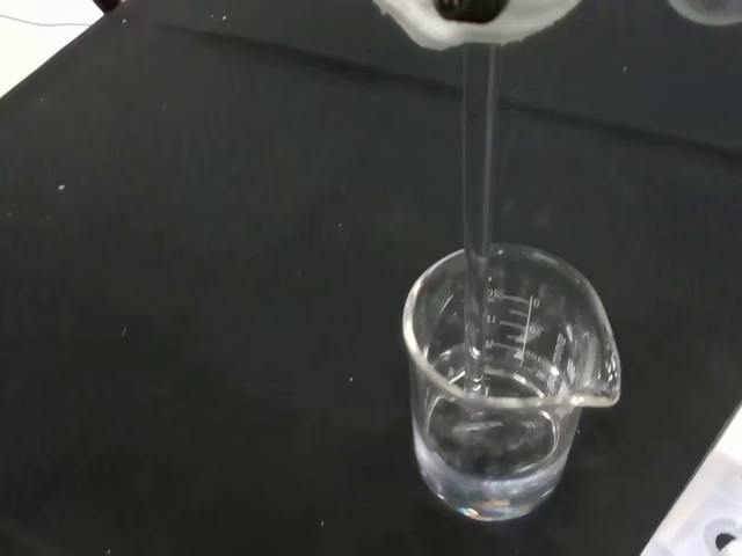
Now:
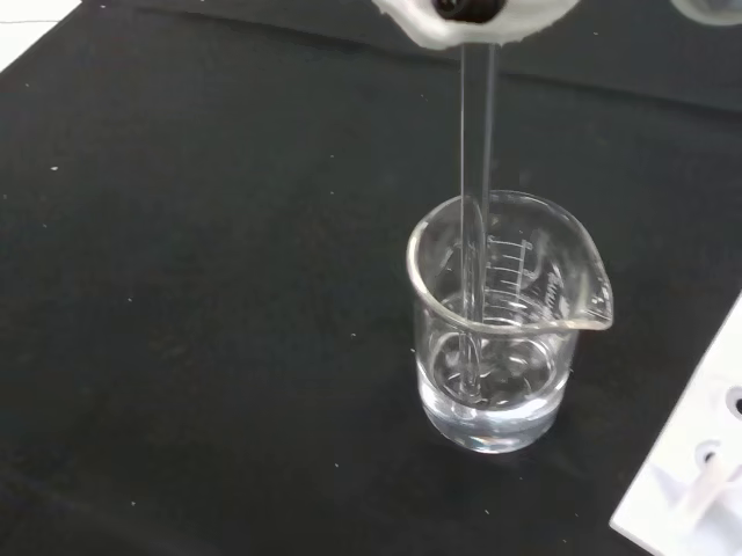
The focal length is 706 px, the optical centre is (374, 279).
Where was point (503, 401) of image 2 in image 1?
[499, 472]
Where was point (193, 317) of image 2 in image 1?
[186, 352]
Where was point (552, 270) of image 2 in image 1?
[559, 331]
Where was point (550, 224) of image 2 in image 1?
[558, 283]
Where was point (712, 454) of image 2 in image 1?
[724, 536]
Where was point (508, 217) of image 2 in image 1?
[513, 271]
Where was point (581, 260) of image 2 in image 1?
[590, 324]
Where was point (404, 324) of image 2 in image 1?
[404, 372]
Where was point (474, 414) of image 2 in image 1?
[469, 482]
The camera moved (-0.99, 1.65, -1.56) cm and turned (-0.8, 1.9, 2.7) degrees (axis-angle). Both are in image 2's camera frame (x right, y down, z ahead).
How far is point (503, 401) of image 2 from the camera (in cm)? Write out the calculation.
Match in image 1: (499, 472)
Lens distortion: small
Without the rotation = (499, 472) rotated by (0.8, -1.9, -2.7) degrees = (483, 455)
Parallax in y = 455 − 401 = 54 px
Pixels from centre = 455 − 279 = 176 px
Depth = (focal length × move down − pixels from centre × move ahead) ÷ parallax = (706 × 1.65 − 176 × (-1.56)) ÷ 54 = (1164.9 − (-274.56)) ÷ 54 = 1439.46 ÷ 54 = 26.7 cm
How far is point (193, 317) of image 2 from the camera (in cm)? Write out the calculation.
Match in image 1: (186, 352)
Lens distortion: small
Without the rotation = (186, 352) rotated by (0.8, -1.9, -2.7) degrees = (164, 352)
Parallax in y = 352 − 317 = 35 px
Pixels from centre = 352 − 279 = 73 px
Depth = (focal length × move down − pixels from centre × move ahead) ÷ parallax = (706 × 1.65 − 73 × (-1.56)) ÷ 35 = (1164.9 − (-113.88)) ÷ 35 = 1278.78 ÷ 35 = 36.5 cm
